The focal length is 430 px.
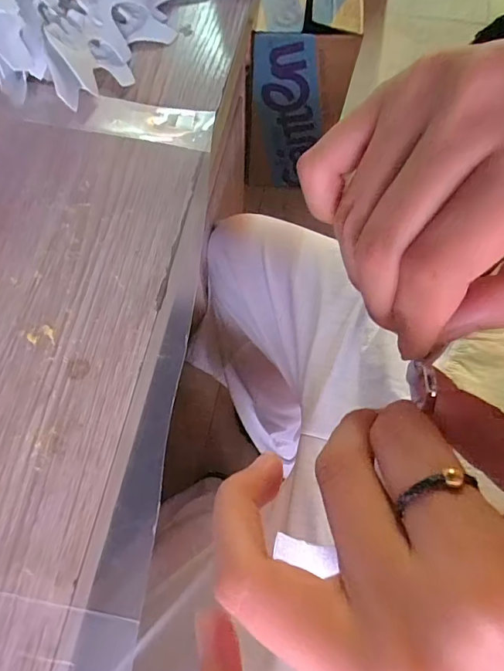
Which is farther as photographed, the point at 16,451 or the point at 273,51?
the point at 273,51

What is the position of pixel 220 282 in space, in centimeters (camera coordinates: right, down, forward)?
(-4.6, -7.5, 59.1)

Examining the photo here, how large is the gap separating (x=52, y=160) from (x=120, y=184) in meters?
0.051

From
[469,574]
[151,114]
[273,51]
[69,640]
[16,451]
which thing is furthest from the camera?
[273,51]

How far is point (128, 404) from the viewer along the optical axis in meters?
0.234

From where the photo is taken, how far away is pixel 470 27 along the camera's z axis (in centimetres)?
133.8

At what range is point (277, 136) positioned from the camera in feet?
3.154

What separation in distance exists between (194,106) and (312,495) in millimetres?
344

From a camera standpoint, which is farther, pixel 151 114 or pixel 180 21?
pixel 180 21

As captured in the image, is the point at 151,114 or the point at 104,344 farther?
the point at 151,114

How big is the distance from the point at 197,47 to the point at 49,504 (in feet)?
1.123

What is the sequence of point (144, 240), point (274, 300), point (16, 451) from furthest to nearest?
point (274, 300), point (144, 240), point (16, 451)

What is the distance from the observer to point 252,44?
761 millimetres

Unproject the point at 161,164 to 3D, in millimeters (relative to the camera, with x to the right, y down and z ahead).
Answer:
(-63, -118, 288)

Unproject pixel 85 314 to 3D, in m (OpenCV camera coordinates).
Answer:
(-0.100, -0.013, 0.251)

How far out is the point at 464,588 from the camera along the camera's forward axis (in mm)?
89

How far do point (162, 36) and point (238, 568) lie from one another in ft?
1.257

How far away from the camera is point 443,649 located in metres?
0.088

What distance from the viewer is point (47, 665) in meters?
0.190

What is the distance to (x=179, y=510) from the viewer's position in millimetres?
710

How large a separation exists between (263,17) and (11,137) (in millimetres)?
631

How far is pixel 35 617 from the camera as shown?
195mm

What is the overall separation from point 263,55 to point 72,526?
2.766 ft
